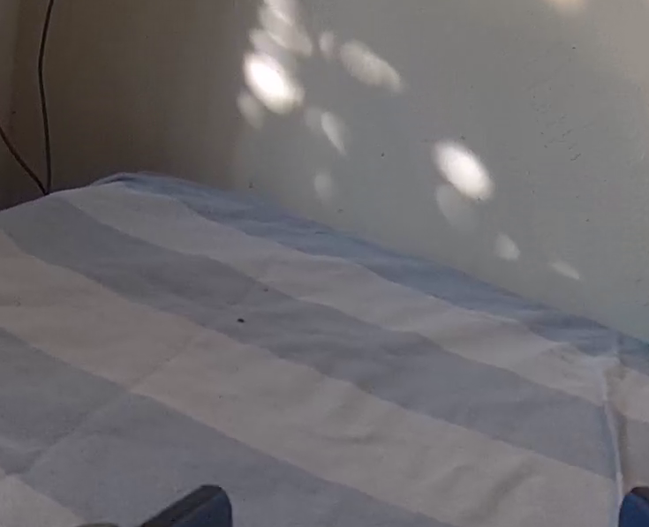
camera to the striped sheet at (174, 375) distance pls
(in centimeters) It's 25.6 cm away.
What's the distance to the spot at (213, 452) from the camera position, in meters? Its depth is about 0.219 m.
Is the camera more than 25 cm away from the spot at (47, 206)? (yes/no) yes
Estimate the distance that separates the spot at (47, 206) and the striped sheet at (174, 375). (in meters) ~0.193 m
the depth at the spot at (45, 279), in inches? Depth: 12.2 in.
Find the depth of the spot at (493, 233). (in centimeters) It's roughly 41.3 cm from the lens.
